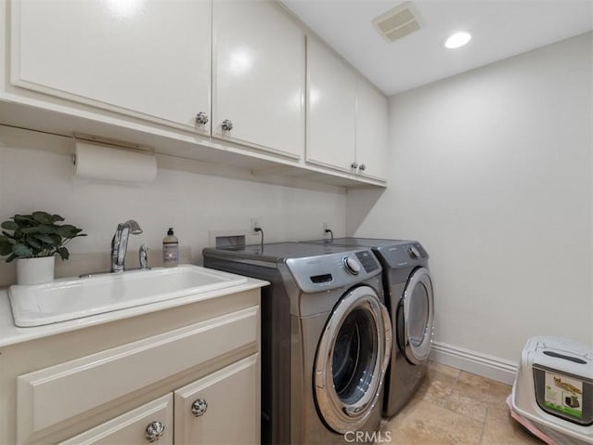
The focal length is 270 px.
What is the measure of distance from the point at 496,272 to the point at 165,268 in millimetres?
2227

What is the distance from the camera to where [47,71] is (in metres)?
0.76

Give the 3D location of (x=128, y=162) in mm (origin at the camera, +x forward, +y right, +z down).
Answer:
(1142, -720, -259)

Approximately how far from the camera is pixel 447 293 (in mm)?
2183

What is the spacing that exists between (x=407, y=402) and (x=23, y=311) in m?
1.98

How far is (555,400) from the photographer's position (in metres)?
1.38

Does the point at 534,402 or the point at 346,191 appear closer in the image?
the point at 534,402

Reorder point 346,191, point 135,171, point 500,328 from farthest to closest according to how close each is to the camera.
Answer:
point 346,191
point 500,328
point 135,171

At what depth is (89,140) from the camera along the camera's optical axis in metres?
1.07

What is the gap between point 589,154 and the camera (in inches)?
65.1

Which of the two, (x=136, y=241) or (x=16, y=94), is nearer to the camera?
(x=16, y=94)

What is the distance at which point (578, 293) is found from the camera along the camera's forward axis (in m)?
1.68

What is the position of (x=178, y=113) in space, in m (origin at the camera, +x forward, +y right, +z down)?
(1.04, -0.46, -0.42)

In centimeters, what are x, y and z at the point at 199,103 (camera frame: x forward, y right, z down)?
(109, -40, -49)

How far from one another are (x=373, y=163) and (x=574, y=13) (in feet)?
4.49

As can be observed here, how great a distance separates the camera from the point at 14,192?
988 millimetres

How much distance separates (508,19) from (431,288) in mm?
1702

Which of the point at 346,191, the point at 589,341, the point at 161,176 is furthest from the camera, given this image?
the point at 346,191

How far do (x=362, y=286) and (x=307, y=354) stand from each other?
42 centimetres

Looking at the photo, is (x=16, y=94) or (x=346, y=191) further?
(x=346, y=191)

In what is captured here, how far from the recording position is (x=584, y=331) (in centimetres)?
167

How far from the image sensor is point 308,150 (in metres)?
1.60

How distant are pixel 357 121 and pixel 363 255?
45.7 inches
